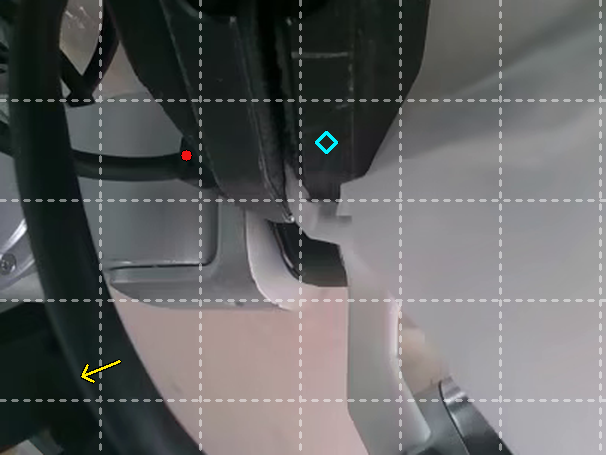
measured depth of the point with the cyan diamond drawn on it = 7 cm
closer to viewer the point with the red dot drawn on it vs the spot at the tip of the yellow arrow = The spot at the tip of the yellow arrow
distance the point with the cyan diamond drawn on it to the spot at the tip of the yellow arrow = 4 cm
